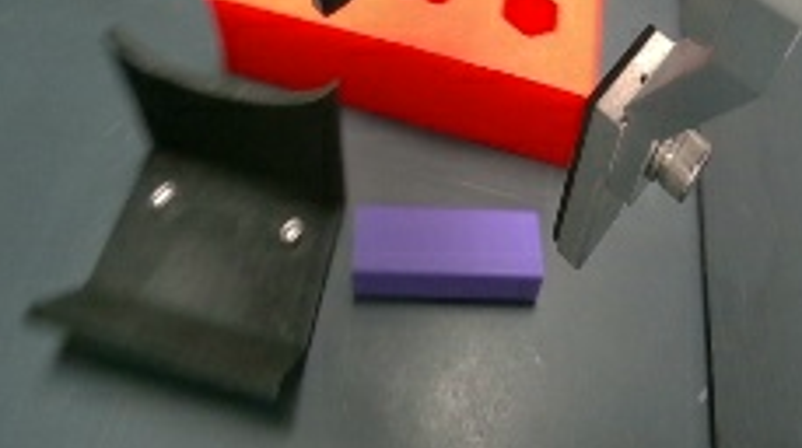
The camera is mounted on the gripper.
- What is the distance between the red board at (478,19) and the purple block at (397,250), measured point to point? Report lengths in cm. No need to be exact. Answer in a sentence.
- The segment joining the red board at (478,19) and the purple block at (397,250) has a length of 12cm.
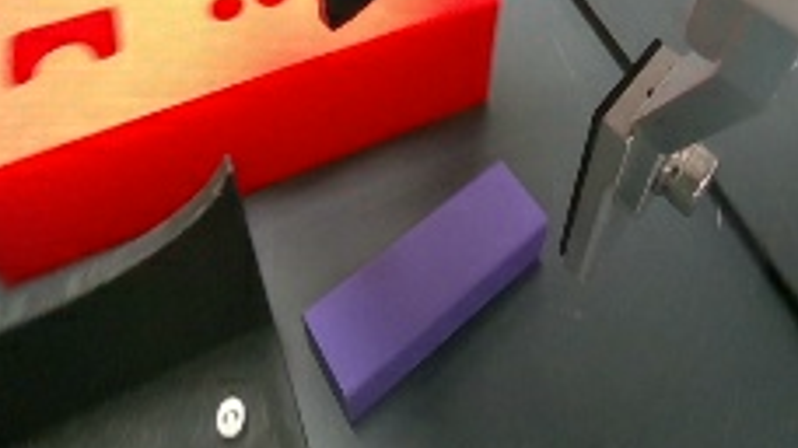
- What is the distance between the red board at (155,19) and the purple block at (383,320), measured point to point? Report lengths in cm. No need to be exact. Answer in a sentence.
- The segment joining the red board at (155,19) and the purple block at (383,320) has a length of 14cm.
